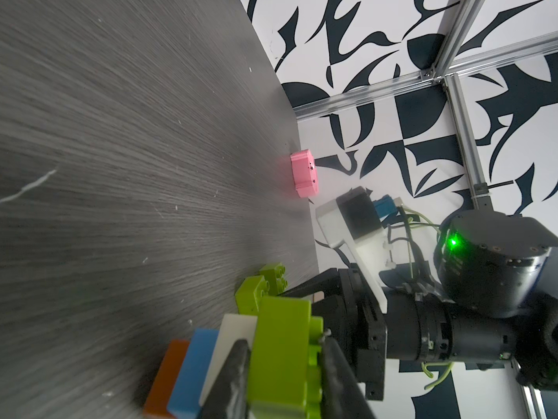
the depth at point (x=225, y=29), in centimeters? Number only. 32.3
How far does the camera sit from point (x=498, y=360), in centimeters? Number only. 20.7
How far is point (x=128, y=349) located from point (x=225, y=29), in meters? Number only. 0.335
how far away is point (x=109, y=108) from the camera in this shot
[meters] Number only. 0.136
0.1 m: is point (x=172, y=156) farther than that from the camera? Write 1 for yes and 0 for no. 1
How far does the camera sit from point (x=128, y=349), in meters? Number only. 0.126
